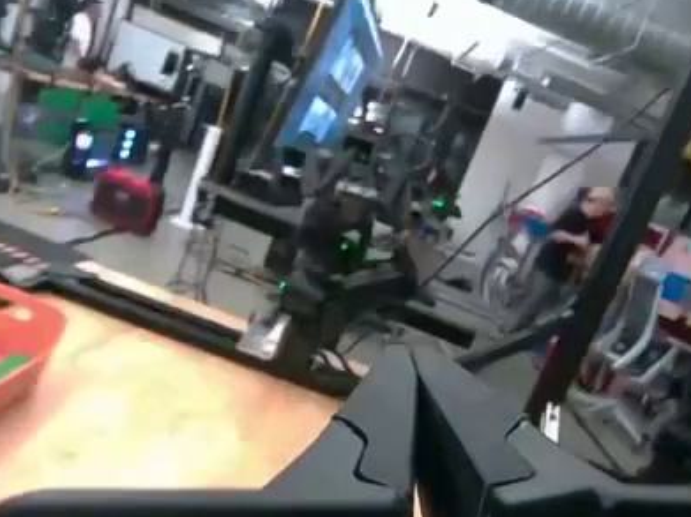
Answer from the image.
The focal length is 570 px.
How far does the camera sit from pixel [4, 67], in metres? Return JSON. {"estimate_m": 4.14}
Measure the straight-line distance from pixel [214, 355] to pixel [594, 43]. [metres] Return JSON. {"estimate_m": 4.19}
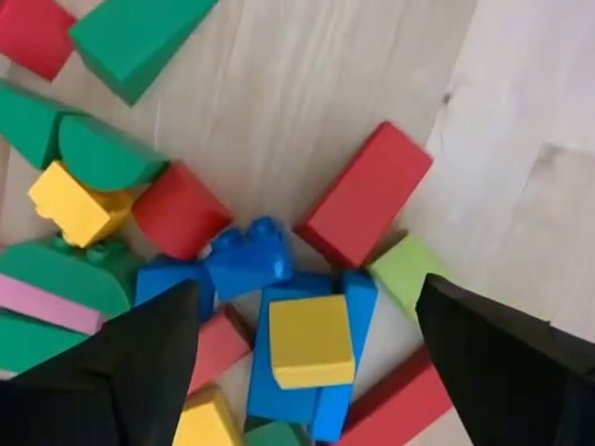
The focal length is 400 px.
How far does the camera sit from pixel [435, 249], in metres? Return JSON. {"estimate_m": 0.19}
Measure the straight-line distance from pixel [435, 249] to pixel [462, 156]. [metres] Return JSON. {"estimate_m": 0.04}
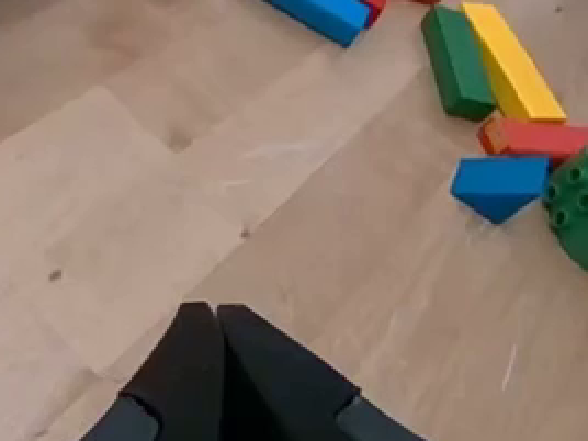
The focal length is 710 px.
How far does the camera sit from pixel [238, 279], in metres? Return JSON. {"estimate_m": 0.29}
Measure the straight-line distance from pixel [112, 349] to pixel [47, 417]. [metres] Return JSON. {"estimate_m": 0.03}
